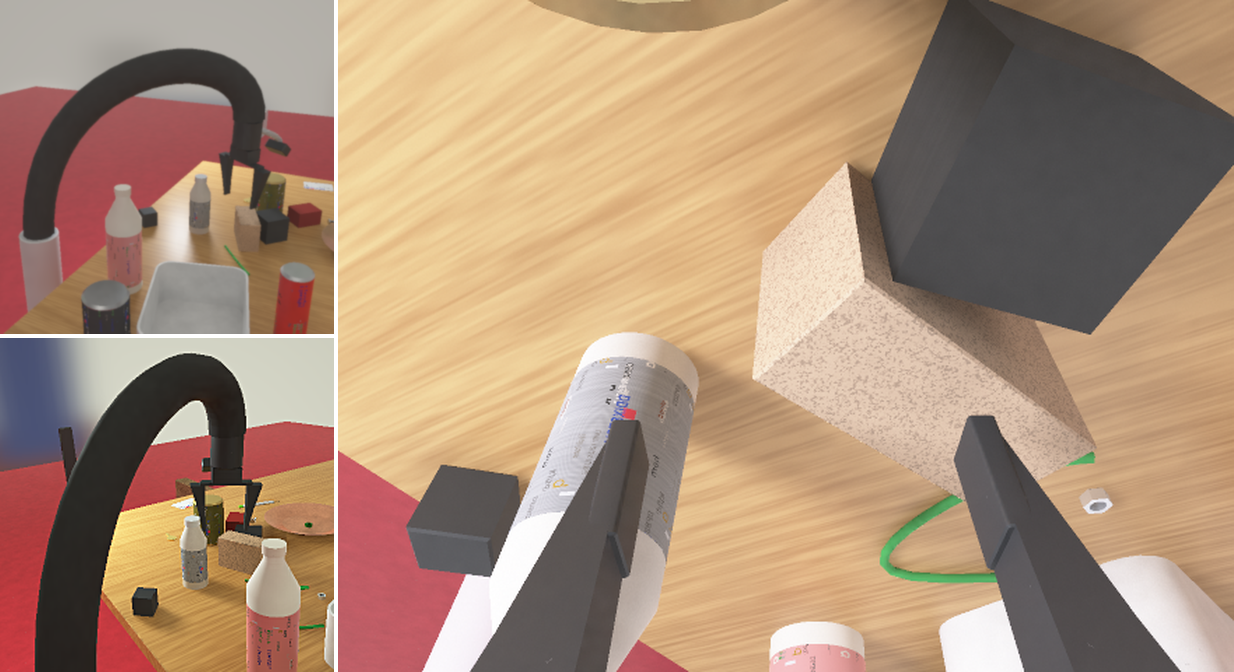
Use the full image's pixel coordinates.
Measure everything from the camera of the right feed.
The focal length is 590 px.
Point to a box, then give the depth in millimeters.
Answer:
[901,350], 156 millimeters

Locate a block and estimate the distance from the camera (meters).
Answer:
[1039,167], 0.132 meters

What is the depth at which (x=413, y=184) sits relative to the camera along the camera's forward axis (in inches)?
7.93

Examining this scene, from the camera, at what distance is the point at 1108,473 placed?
29.9 centimetres

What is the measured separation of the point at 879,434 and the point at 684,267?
0.10 metres

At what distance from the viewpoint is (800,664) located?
392 mm

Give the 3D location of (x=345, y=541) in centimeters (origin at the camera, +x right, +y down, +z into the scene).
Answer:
(-126.4, 58.7, 168.0)

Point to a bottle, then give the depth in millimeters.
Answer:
[578, 432], 202 millimeters

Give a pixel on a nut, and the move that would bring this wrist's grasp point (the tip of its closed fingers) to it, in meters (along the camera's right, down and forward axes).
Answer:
(1096,501), offset (0.155, 0.058, 0.151)

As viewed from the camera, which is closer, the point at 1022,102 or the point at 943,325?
the point at 1022,102

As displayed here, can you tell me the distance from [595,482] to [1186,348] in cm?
23.9

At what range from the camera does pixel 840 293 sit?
14.7 centimetres

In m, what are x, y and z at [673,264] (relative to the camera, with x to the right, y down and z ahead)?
(-0.042, -0.027, 0.221)

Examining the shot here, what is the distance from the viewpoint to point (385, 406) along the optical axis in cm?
27.5

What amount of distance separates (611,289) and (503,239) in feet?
0.14

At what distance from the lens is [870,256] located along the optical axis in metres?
0.15

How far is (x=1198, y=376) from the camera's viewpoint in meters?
0.25

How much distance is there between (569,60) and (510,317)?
0.11 metres

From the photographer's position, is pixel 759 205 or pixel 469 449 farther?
pixel 469 449

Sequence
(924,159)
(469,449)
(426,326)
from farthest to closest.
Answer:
(469,449) > (426,326) > (924,159)

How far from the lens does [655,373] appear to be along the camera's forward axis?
0.23 m
